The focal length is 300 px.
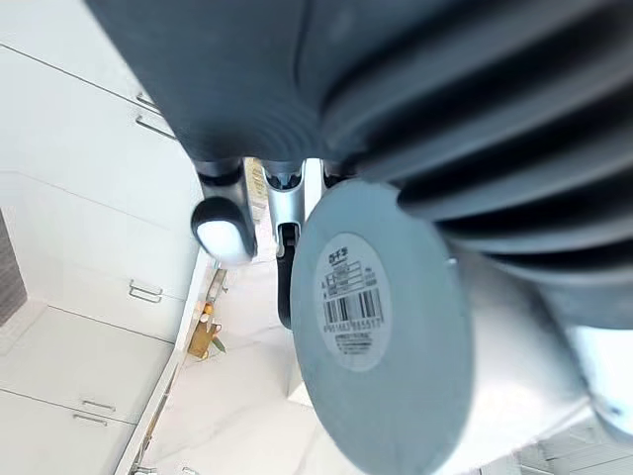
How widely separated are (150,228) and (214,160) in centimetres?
127.5

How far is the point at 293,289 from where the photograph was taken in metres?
0.122

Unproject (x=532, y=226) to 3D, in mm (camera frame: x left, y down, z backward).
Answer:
(-36, -3, -52)

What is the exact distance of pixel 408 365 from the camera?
0.233 feet

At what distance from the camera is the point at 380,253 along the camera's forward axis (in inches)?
3.01

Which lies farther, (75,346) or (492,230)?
(75,346)

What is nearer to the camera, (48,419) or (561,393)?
(561,393)

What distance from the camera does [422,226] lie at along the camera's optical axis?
0.063 meters

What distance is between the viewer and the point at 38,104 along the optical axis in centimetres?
85.5

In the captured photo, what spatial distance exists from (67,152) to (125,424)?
3.391 feet

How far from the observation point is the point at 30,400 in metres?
1.061

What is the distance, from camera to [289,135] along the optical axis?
7.3 cm

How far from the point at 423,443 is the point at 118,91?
1.056m

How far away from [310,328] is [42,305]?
5.924ft

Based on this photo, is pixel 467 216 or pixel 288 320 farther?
pixel 288 320

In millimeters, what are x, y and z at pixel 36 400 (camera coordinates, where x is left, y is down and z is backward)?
(1041, 559, -1073)

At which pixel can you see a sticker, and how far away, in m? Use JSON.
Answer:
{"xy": [352, 310], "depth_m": 0.089}

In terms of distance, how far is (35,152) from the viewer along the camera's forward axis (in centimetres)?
97.5
